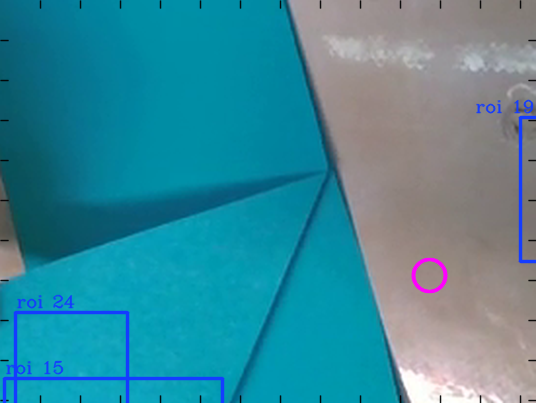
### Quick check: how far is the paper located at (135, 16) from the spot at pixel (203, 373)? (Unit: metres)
0.074 meters

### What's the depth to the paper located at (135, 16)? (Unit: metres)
0.156 meters

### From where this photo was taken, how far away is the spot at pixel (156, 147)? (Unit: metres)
0.157 meters

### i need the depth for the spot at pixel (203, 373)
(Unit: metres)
0.156 meters

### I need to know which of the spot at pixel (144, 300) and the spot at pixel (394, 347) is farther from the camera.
the spot at pixel (144, 300)

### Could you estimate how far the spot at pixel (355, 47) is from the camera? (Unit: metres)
0.125 meters

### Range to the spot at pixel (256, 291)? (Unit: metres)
0.145 meters

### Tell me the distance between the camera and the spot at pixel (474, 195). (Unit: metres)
0.116 meters

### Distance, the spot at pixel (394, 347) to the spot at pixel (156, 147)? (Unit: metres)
0.063 meters

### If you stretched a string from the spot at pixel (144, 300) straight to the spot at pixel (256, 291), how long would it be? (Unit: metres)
0.028 meters

